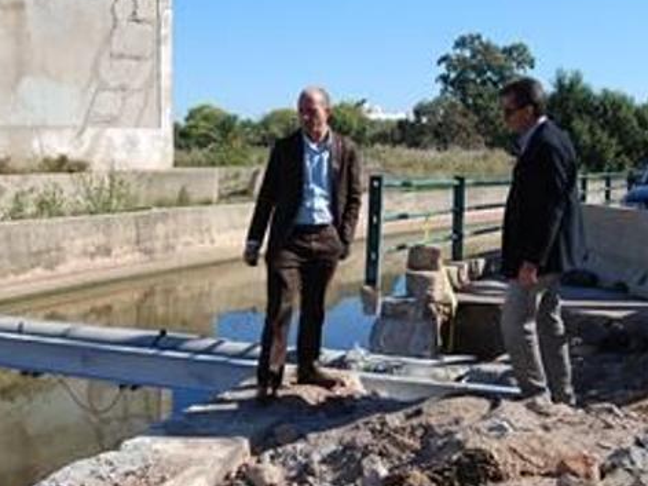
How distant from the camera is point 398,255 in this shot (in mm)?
26085

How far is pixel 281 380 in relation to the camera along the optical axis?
6240 mm

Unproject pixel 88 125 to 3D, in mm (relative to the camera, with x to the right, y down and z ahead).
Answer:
(-5150, -2565, 24598)

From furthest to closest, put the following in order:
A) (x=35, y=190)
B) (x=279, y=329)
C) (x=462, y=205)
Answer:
(x=35, y=190)
(x=462, y=205)
(x=279, y=329)

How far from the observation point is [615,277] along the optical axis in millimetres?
12568

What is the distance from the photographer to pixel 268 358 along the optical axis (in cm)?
611

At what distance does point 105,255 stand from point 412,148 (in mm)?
33778

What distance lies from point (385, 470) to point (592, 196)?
2126 cm

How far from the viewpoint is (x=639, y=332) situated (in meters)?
8.49

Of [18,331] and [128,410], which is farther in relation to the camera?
[128,410]

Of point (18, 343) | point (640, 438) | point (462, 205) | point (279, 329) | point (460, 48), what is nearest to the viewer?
point (640, 438)

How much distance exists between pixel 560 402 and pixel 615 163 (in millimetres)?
41936

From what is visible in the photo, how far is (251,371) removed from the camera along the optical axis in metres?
7.28

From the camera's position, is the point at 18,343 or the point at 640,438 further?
the point at 18,343

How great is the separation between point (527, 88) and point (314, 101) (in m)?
1.08

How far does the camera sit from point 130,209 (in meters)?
22.2

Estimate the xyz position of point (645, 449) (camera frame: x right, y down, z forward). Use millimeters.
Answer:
(1316, 847, 4724)

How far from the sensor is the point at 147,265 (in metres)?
20.7

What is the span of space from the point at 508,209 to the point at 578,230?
0.40m

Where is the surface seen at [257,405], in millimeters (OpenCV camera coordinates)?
(-360, 886, 6149)

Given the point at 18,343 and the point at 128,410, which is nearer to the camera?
the point at 18,343

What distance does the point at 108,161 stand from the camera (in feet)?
81.9

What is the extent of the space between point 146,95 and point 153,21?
1749mm
